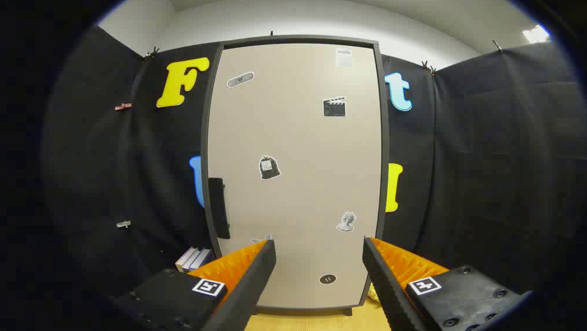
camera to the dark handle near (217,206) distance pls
391mm
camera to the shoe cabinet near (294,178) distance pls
380mm
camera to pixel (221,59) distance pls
378mm
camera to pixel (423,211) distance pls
826mm
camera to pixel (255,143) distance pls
381mm
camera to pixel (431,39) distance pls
865mm
